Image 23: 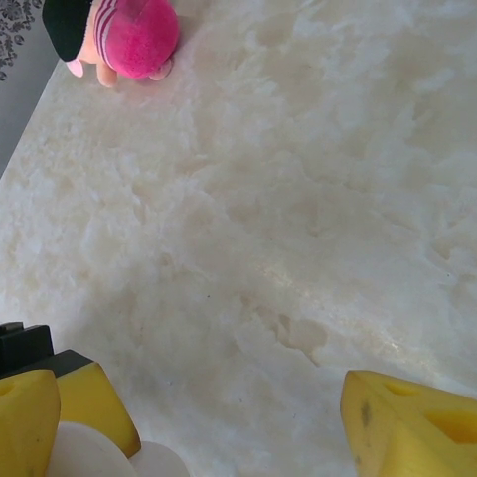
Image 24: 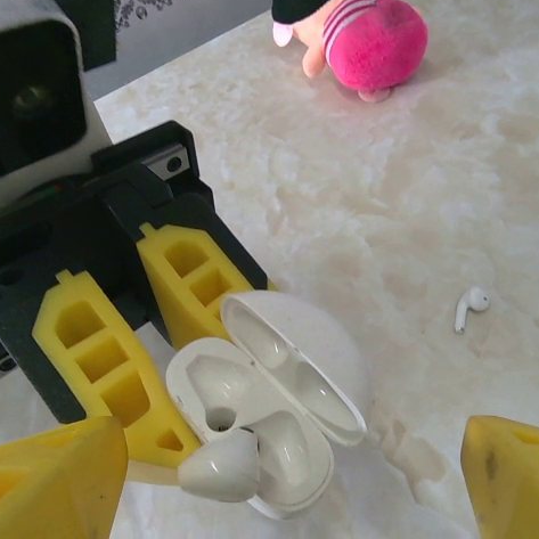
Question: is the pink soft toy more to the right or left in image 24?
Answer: right

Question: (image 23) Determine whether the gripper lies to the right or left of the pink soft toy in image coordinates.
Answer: right

